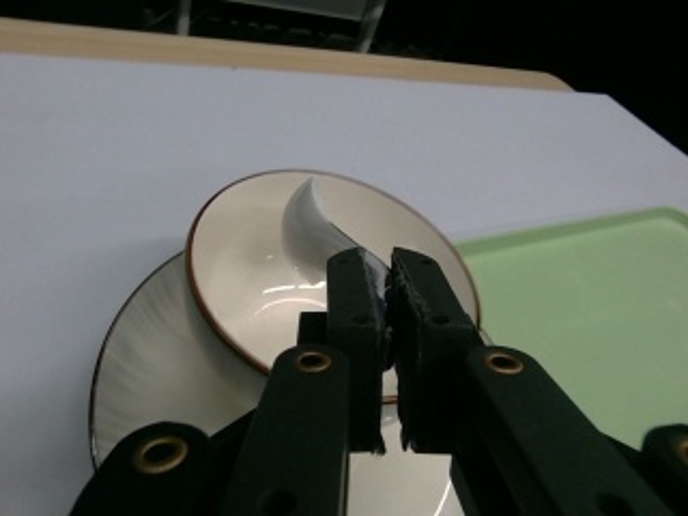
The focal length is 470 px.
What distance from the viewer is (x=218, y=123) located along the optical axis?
348 mm

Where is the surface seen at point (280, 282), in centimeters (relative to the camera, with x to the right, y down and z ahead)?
(-2.9, 1.2, 21.7)

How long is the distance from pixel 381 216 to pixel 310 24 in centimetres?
214.5

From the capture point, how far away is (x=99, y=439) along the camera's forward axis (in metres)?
0.149

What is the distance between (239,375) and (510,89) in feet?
1.904

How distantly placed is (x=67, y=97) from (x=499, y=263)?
0.320 m

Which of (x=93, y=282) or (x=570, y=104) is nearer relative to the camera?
(x=93, y=282)

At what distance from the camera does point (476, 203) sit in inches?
15.28

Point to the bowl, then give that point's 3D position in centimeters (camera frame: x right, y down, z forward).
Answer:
[239, 252], at (-4.5, -0.2, 20.2)

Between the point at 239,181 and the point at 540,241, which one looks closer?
the point at 239,181

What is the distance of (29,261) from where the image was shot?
0.220 metres

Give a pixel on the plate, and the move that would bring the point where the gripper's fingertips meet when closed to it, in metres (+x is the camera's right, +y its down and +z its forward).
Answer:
(134, 366), offset (-0.090, 0.035, 0.067)

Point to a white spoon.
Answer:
[312,211]

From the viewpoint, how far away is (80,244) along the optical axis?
0.236 meters

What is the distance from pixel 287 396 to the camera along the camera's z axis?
0.061 meters

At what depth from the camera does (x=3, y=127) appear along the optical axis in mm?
274

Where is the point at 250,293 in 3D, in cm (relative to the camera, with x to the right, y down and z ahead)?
(-4.1, 1.6, 20.6)

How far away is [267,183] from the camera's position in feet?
0.669

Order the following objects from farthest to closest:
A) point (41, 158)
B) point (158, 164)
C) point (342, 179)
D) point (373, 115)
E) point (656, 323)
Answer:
1. point (373, 115)
2. point (656, 323)
3. point (158, 164)
4. point (41, 158)
5. point (342, 179)

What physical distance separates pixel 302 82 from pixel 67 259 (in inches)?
10.96
